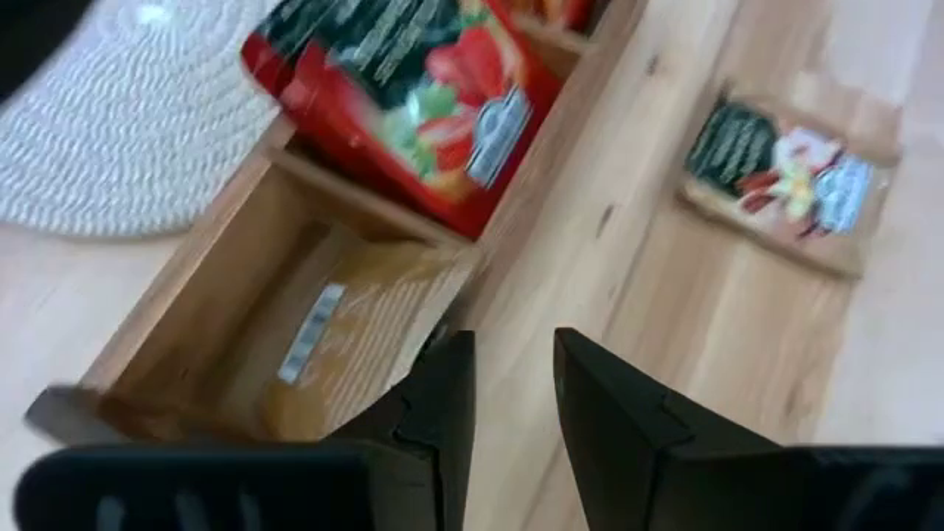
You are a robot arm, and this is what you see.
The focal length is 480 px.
Question: For the next grasp on the pale beige sachet seen at [332, 332], shift left or shift right?
Answer: left

Question: Give the depth of the pale beige sachet seen at [332, 332] relative to the camera. [centimetres] Number only.
Answer: 13.6

